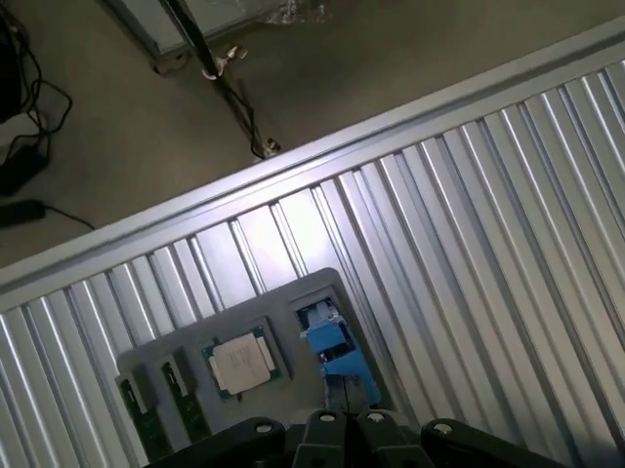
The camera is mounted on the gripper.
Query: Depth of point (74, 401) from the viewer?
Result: 33.3 cm
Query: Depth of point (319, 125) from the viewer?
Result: 118.1 cm
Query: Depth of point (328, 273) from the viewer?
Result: 33.1 cm
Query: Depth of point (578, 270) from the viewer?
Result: 33.5 cm
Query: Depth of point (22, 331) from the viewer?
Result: 33.7 cm
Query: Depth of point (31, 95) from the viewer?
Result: 119.7 cm
